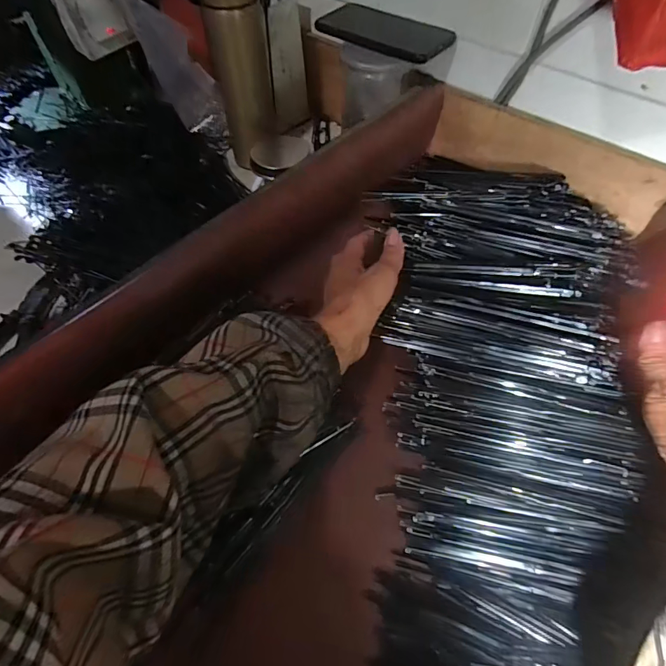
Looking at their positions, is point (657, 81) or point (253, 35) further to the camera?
point (253, 35)

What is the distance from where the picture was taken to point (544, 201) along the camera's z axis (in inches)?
18.42

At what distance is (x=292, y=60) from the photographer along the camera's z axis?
0.619m

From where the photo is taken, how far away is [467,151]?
1.848 feet

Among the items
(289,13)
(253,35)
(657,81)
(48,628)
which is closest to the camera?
(48,628)

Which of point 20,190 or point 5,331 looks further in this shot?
point 20,190

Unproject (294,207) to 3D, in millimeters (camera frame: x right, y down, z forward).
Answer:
(-39, -126, 425)

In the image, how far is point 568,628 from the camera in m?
0.303

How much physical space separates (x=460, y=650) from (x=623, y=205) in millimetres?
467

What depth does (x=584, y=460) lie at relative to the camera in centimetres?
34.4

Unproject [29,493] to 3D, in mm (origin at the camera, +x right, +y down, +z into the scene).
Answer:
(-140, 74, 194)

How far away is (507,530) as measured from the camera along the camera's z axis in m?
0.336

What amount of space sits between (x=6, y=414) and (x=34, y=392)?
0.88 inches

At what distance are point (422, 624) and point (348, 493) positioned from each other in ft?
0.331

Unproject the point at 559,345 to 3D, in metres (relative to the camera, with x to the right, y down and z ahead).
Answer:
(0.193, 0.011, 0.371)

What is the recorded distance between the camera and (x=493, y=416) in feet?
1.187

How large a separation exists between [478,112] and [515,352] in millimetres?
313

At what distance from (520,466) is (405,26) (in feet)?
1.803

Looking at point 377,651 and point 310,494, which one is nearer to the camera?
point 377,651

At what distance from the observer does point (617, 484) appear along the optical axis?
0.336 metres

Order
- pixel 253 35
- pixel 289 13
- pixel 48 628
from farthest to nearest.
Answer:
pixel 289 13
pixel 253 35
pixel 48 628

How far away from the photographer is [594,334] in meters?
0.376

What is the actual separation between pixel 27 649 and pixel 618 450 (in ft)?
1.246
